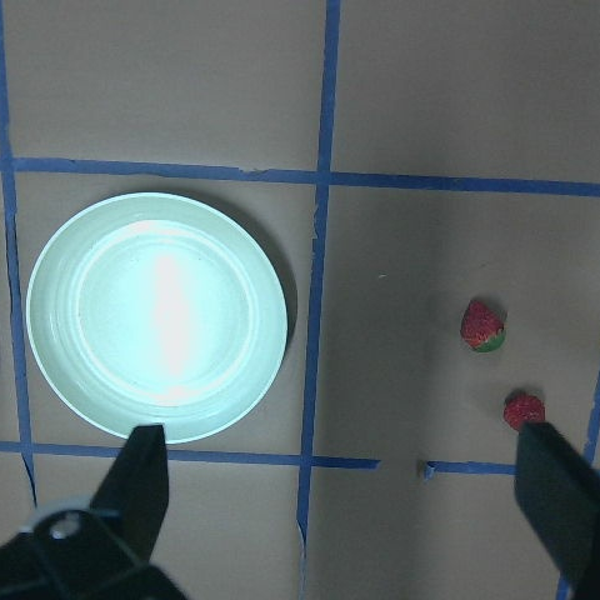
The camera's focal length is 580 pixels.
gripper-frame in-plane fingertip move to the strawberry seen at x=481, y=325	right: 12.0 centimeters, then down: 4.1 centimeters
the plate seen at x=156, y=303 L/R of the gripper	left
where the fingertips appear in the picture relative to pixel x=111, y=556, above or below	above
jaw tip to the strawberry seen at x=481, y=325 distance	31.1 centimeters
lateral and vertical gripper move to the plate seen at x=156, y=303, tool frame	left: 13.0 centimeters, then down: 2.7 centimeters
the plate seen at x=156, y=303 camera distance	45.8 centimeters
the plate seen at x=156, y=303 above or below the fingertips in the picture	above
